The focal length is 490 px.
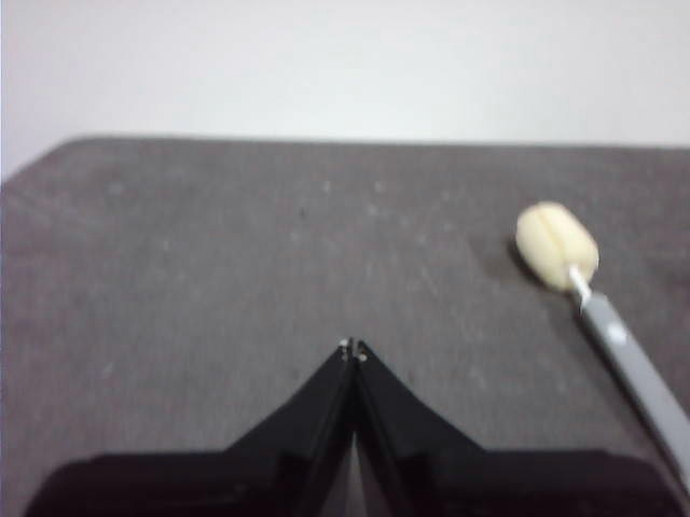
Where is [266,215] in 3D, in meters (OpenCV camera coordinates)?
(-0.086, -0.043, 0.490)

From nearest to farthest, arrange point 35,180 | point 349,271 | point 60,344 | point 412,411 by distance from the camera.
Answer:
1. point 412,411
2. point 60,344
3. point 349,271
4. point 35,180

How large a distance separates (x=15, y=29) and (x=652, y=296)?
2.559ft

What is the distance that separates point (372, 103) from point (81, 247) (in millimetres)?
435

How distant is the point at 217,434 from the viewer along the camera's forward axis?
0.26 m

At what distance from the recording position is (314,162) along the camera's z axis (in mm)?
635

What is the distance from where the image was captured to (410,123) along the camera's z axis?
716 mm

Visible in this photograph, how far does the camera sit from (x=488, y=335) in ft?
1.13

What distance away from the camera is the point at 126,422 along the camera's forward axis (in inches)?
10.39

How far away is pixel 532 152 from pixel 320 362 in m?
0.54

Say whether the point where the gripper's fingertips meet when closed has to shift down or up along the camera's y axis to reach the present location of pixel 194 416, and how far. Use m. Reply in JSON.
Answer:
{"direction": "down", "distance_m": 0.057}

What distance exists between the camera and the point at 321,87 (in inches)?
26.84

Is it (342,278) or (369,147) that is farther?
(369,147)

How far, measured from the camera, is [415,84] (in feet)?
2.26

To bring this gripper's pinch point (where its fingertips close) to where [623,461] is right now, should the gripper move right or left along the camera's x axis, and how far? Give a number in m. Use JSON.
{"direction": "right", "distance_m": 0.030}

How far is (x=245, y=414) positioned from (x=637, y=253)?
38.9cm

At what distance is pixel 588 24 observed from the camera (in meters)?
0.67

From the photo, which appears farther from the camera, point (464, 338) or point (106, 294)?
point (106, 294)

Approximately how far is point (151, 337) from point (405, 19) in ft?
1.74

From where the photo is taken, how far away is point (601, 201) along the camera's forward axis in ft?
1.86

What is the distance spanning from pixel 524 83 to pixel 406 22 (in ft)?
0.63

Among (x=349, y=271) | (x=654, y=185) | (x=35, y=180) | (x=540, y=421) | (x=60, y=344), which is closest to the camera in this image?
(x=540, y=421)

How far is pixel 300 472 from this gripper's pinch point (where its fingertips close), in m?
0.06

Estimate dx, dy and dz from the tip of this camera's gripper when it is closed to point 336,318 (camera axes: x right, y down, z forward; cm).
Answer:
(-1.3, 1.3, 22.9)

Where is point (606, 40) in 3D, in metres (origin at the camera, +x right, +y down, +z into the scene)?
(0.351, -0.303, 0.681)

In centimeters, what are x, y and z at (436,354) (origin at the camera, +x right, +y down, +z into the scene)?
(5.5, 6.3, 32.4)

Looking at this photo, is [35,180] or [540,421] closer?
[540,421]
